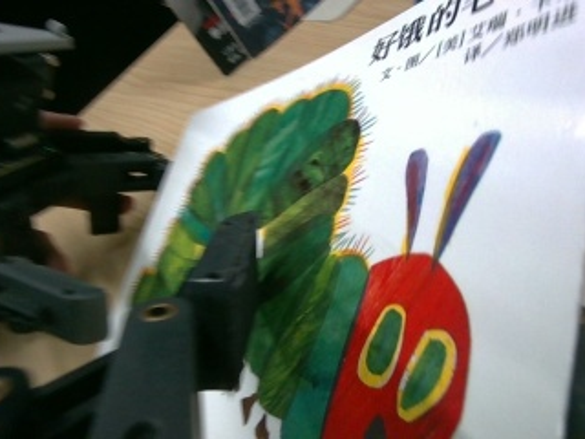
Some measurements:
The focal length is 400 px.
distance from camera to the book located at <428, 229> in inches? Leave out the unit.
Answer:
3.5
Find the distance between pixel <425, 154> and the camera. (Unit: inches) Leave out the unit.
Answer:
3.9
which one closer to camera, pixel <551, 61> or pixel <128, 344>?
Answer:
pixel <128, 344>
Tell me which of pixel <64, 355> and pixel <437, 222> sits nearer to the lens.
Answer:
pixel <437, 222>
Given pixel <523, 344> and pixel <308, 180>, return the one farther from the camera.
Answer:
pixel <308, 180>
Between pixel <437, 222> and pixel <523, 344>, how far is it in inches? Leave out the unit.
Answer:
1.2
